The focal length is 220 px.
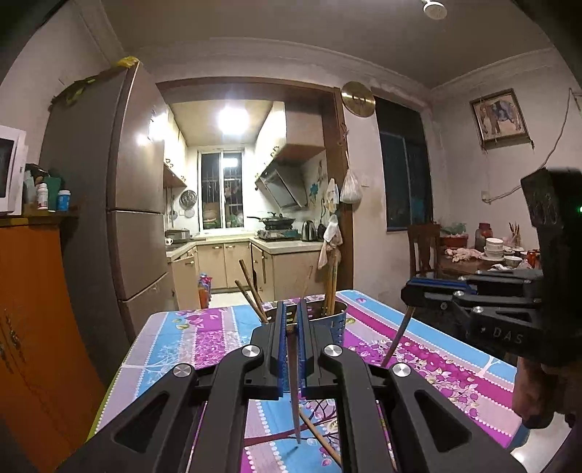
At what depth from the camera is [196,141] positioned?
9.881ft

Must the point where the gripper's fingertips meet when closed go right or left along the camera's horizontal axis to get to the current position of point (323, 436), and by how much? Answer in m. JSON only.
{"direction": "right", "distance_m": 0.048}

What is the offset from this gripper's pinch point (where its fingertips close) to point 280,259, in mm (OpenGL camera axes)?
(-73, -61, -1688)

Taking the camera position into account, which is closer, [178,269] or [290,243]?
[178,269]

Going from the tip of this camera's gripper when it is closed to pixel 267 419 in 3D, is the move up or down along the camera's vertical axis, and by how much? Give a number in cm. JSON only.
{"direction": "down", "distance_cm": 22.9}

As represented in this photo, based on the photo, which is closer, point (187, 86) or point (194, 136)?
point (187, 86)

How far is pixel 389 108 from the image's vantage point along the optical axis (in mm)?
1813

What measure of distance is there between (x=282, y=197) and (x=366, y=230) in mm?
1400

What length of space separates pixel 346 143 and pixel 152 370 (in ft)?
5.914

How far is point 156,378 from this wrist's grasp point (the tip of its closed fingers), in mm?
409

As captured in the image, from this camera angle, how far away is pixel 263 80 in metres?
1.347

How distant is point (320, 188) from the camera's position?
6.904 ft

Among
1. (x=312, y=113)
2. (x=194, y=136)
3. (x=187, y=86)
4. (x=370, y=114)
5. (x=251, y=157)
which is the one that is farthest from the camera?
(x=251, y=157)

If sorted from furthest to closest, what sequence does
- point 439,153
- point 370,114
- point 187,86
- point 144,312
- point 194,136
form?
point 194,136 > point 439,153 > point 370,114 > point 187,86 > point 144,312

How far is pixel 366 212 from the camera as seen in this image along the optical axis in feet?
5.566

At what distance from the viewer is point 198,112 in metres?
2.116

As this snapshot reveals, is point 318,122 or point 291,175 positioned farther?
point 291,175

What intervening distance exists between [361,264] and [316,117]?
1355 millimetres

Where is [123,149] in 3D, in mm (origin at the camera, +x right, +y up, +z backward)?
(-664, 393, -649)

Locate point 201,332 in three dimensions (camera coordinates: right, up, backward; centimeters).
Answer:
(-24.2, -23.2, -55.0)

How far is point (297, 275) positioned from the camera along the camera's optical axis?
6.173 feet

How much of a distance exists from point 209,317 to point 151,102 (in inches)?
42.64

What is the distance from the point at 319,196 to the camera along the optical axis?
2.138 m

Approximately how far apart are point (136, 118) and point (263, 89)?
1104 mm

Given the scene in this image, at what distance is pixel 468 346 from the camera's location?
0.368 meters

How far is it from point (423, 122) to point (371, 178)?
49.95 inches

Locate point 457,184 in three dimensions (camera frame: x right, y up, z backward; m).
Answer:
(1.813, 0.685, -1.867)
